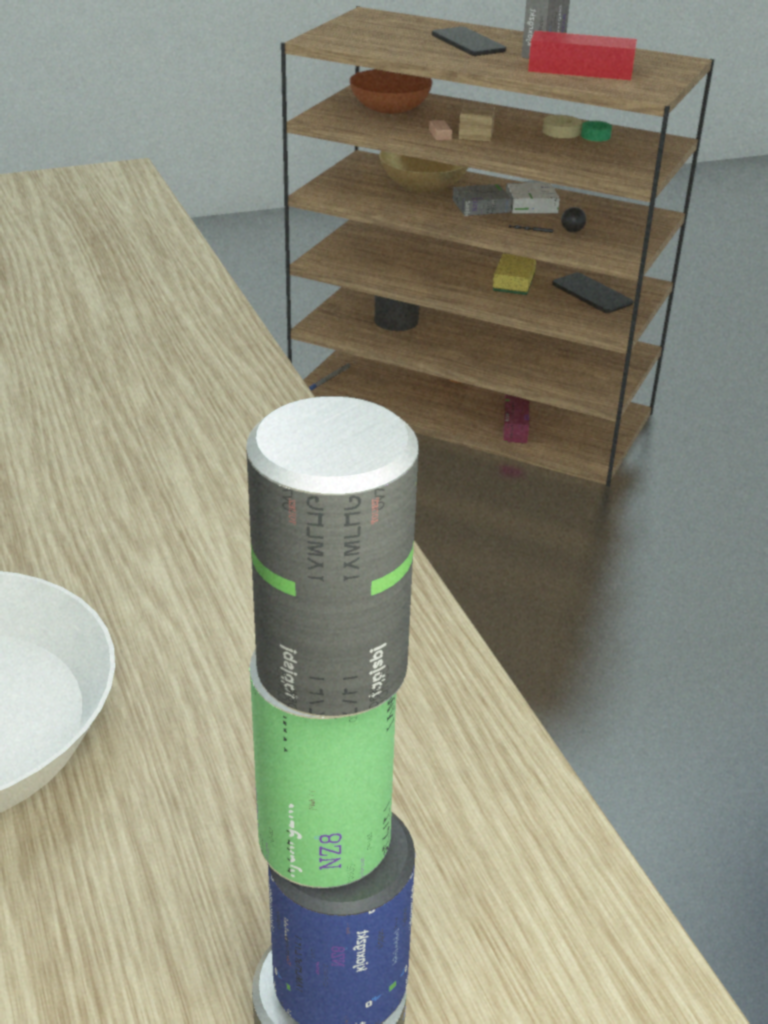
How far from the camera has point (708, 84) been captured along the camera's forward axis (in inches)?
81.78

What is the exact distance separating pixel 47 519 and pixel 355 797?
0.601 m

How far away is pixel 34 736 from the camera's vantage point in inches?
34.30

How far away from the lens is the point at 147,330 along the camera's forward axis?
1.374m

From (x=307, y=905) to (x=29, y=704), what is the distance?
0.372 m

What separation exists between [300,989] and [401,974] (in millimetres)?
54

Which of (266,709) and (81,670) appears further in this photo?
(81,670)

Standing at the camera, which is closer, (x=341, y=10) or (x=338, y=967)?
(x=338, y=967)

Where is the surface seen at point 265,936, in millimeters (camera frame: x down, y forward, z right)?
(254, 749, -71)

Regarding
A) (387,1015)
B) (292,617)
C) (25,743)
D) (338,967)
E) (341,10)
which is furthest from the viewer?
(341,10)

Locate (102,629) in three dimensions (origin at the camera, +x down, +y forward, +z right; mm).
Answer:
(85, 903, -203)

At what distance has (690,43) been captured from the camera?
338.9 cm

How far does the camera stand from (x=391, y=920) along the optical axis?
0.615m

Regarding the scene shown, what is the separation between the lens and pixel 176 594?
1.007 meters

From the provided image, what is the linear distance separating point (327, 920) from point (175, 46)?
271.3 cm

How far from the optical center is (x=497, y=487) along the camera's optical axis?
2234 millimetres

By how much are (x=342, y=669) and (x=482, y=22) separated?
2967 mm

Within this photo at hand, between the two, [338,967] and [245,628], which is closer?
[338,967]

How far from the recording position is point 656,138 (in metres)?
2.132

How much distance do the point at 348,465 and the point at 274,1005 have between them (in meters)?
0.356

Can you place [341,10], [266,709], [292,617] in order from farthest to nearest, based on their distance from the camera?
1. [341,10]
2. [266,709]
3. [292,617]

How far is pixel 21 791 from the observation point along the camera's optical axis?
80.8 centimetres

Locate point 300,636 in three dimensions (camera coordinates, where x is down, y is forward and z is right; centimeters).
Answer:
(5.0, 49.8, -3.3)
